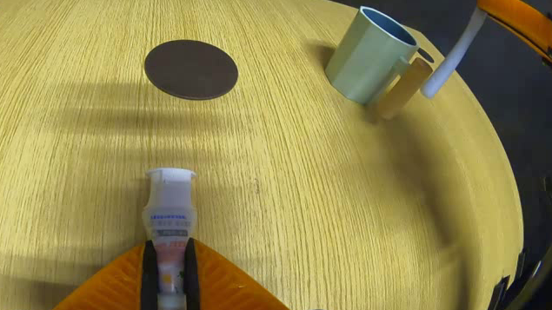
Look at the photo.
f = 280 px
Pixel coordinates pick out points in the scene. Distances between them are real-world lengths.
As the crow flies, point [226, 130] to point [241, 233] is 9 cm.
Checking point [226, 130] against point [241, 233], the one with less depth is point [241, 233].
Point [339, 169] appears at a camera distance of 23 cm.
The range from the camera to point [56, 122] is 15 cm.
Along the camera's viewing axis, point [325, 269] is 18 cm out.
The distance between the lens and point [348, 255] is 19 cm.
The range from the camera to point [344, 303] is 17 cm.
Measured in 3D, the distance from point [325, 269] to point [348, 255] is 2 cm.
